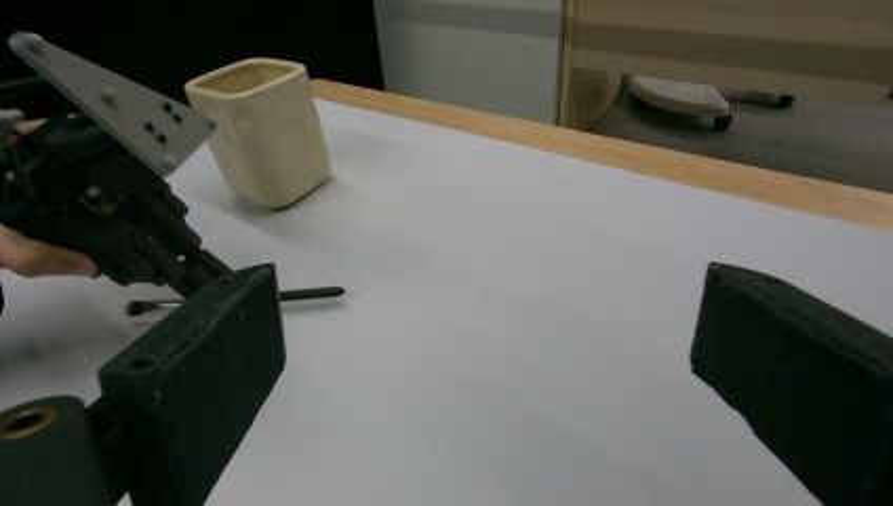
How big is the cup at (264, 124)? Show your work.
Actual span ≈ 13.3 cm
Endpoints: (236, 61), (298, 200)
Apparent span = √((298 - 236)² + (200 - 61)²) = 152 px
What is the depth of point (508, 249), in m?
0.341
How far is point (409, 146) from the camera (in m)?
0.483
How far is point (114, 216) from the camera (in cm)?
25.2
